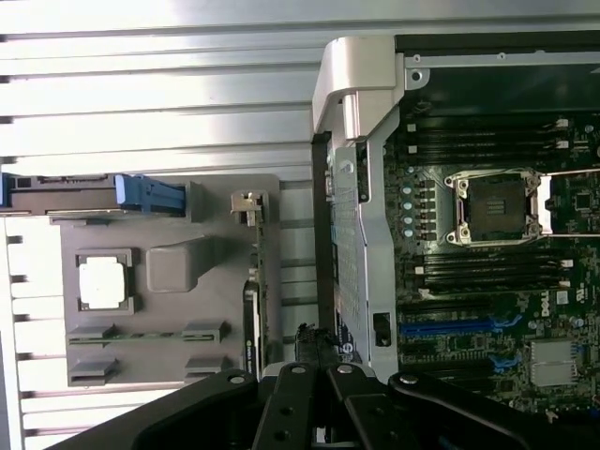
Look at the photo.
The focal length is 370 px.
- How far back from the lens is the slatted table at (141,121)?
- The z-distance from the camera to the slatted table at (141,121) is 371 millimetres.
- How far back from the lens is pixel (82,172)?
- The z-distance from the camera to pixel (82,172) is 372 millimetres.
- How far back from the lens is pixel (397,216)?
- The z-distance from the camera to pixel (397,216) is 361 millimetres.
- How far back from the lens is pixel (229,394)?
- The z-distance from the camera to pixel (229,394) is 94 millimetres.
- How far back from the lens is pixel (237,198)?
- The z-distance from the camera to pixel (237,198) is 250 millimetres.
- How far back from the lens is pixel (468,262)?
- The z-distance from the camera to pixel (468,262) is 364 millimetres.
